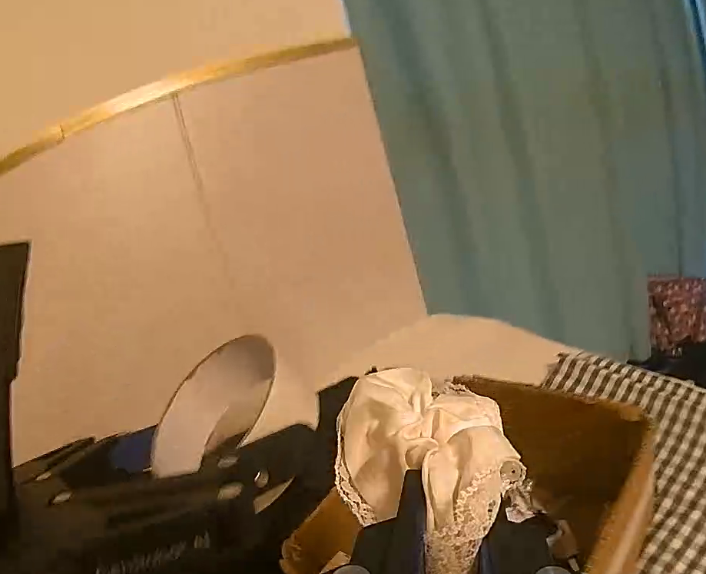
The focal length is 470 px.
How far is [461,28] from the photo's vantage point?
898mm

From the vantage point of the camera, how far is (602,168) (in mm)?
1164

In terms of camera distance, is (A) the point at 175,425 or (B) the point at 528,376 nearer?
(A) the point at 175,425

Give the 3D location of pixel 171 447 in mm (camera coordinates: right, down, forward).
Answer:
(-84, 67, 193)

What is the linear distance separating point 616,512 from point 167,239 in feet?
2.142

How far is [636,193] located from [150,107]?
4.390 ft

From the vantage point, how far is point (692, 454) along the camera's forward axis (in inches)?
15.39

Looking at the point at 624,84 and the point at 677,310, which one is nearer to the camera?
the point at 624,84

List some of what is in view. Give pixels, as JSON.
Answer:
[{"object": "cream lace scrunchie", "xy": [412, 432]}]

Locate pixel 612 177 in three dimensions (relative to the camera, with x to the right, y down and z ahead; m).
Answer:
(0.721, -0.340, 1.190)

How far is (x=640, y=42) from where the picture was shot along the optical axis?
3.954ft

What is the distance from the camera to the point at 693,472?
0.372m

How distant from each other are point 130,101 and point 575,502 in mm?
775

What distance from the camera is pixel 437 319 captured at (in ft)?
2.952

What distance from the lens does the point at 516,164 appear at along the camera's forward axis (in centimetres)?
102.2

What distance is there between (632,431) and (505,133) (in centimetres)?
82.5

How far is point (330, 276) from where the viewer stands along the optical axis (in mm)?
807
